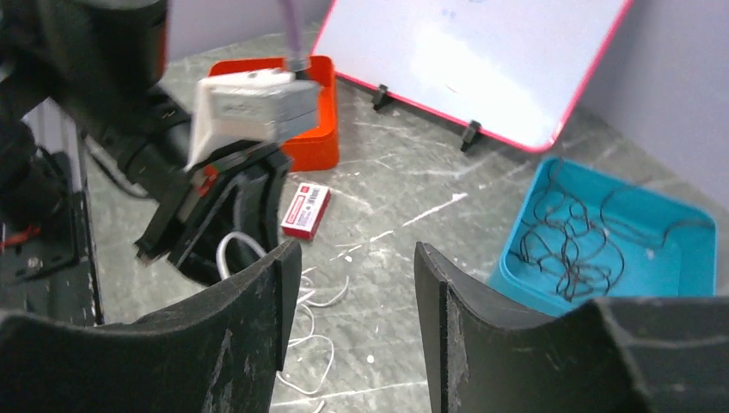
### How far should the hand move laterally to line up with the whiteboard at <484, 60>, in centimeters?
Right by 15.8 centimeters.

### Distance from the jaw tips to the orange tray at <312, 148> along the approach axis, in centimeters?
27.9 centimeters.

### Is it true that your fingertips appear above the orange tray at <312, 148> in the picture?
No.

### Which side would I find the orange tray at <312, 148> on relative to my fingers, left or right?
Left.

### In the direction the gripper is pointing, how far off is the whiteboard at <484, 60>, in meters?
0.394 meters.

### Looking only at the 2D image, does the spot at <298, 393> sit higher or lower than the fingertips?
Lower.

